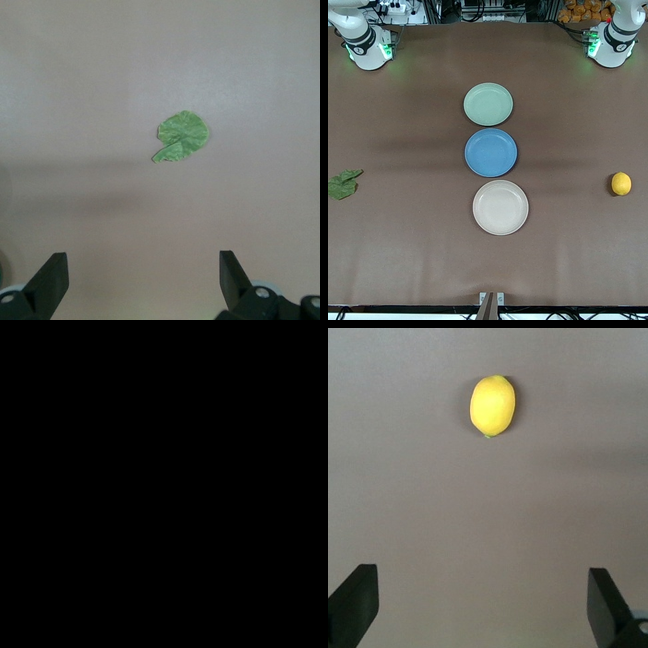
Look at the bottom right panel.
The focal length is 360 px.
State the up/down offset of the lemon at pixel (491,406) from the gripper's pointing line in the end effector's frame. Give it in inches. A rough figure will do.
up by 4 in
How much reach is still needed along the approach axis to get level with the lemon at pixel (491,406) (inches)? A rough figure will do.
13 in
